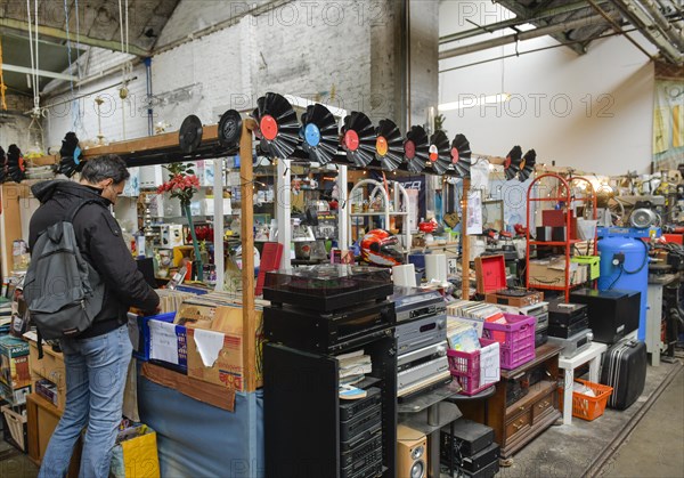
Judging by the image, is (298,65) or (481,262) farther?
(298,65)

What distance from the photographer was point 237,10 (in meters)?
7.60

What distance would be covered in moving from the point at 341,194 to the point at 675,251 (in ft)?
12.3

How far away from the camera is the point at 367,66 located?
6316 mm

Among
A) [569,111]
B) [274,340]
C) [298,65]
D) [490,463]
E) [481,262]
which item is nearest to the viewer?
[274,340]

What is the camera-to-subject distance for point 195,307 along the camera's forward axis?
219cm

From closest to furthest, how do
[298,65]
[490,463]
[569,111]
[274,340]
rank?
[274,340], [490,463], [298,65], [569,111]

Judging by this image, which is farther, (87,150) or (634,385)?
(634,385)

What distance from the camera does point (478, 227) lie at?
144 inches

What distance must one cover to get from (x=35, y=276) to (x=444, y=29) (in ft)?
29.6

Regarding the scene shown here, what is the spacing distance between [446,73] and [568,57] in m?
2.47

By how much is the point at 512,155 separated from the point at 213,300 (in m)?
2.63

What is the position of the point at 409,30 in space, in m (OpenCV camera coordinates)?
(0.87, -2.68, 6.05)

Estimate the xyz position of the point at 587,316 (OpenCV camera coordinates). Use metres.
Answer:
(1.98, 0.62, 3.80)

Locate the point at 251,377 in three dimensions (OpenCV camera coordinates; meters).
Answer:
(-0.37, 0.56, 1.90)

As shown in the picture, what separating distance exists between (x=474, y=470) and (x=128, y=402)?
72.8 inches

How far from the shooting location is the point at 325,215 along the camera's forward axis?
4402 millimetres

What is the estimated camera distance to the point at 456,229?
23.5 ft

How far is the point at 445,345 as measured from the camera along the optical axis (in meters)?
2.36

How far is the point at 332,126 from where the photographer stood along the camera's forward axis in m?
2.20

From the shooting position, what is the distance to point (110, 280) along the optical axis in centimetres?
201

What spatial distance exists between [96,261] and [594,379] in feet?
11.7

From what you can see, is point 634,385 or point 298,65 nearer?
point 634,385
